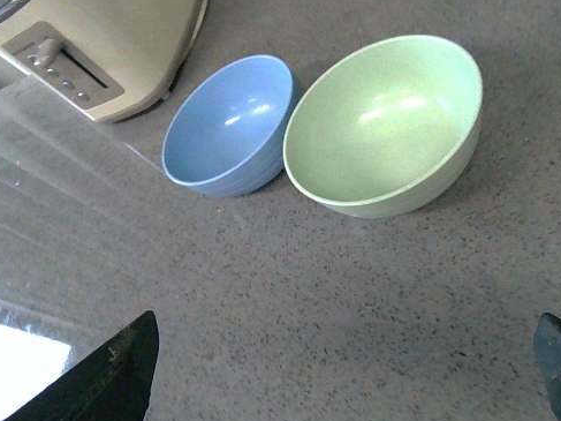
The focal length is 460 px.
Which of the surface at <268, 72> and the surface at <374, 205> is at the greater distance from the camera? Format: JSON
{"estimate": "surface at <268, 72>"}
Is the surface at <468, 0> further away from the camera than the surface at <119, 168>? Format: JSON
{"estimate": false}
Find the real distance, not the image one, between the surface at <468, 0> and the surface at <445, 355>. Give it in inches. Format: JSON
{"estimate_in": 11.9}
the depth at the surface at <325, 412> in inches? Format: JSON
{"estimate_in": 10.7}
